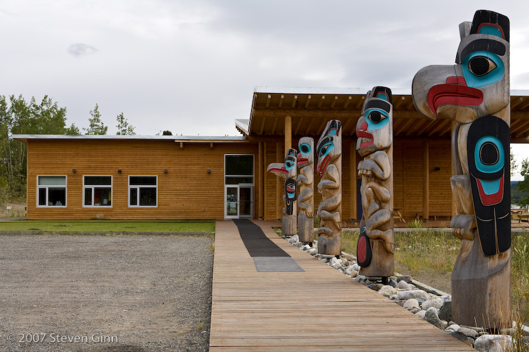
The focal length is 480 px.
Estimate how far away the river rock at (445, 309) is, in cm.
498.4
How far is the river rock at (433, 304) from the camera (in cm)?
553.1
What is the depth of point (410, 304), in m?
5.564
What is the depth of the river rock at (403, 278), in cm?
743.8
